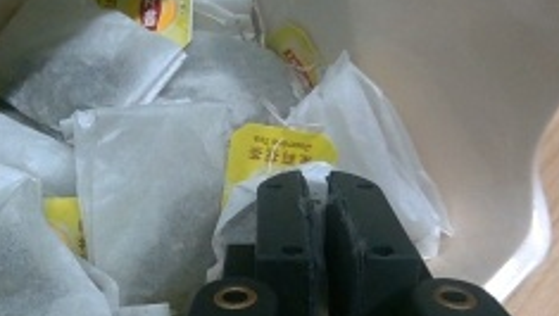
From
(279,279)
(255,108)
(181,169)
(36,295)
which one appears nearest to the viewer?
(279,279)

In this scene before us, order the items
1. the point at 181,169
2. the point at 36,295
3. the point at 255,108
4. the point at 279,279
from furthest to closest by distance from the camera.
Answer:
1. the point at 255,108
2. the point at 181,169
3. the point at 36,295
4. the point at 279,279

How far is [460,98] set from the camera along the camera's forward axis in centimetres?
12.7

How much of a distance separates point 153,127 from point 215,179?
2.0cm

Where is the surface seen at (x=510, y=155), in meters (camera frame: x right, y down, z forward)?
(0.055, 0.000, 0.125)

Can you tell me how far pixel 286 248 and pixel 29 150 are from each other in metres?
0.083

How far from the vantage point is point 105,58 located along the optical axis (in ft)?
0.459

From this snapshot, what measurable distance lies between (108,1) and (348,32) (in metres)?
0.072

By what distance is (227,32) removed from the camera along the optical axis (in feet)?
0.542

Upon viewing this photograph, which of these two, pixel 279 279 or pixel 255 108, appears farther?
pixel 255 108

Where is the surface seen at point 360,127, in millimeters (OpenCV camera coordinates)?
(19, -7, 125)

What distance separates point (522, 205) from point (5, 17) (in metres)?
0.148

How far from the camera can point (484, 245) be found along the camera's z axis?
13.4 centimetres

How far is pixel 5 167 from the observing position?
12.0cm

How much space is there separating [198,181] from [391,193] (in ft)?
0.157

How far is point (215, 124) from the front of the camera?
13.0 centimetres

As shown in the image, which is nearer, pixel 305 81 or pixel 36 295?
pixel 36 295

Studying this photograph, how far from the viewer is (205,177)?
12.7 centimetres

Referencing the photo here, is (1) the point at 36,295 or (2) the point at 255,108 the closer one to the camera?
(1) the point at 36,295

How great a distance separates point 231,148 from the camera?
128mm

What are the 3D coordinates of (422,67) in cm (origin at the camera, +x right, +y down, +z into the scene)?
(3.5, -2.2, 13.1)

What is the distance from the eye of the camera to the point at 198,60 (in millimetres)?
154

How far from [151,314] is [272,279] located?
0.047m
